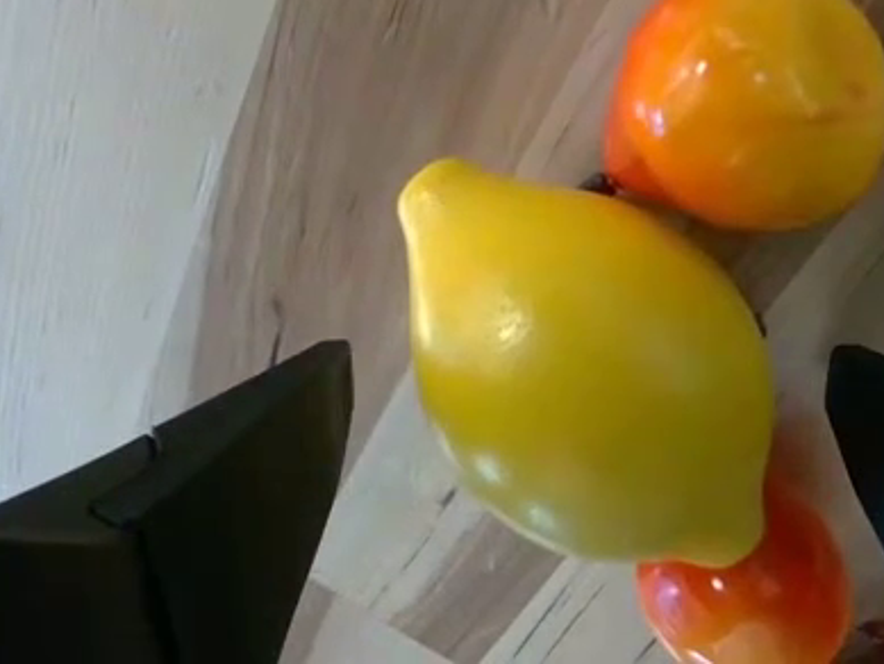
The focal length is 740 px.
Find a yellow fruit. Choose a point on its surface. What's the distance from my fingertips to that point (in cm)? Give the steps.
Where the fingertips would meet: at (591, 390), depth ≈ 11.0 cm
Yellow fruit: at (591, 360), depth ≈ 8.3 cm
Forward = object depth - fingertip depth = 8.3 - 11.0 = -2.7 cm
Right of the fingertips ≈ -0.2 cm
Down from the fingertips ≈ -0.8 cm
Straight-line distance = √(forward² + right² + down²) = √((-2.7)² + (-0.2)² + (-0.8)²) = 2.8 cm
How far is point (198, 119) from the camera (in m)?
0.124
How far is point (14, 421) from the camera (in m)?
0.164
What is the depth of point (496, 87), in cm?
11.0
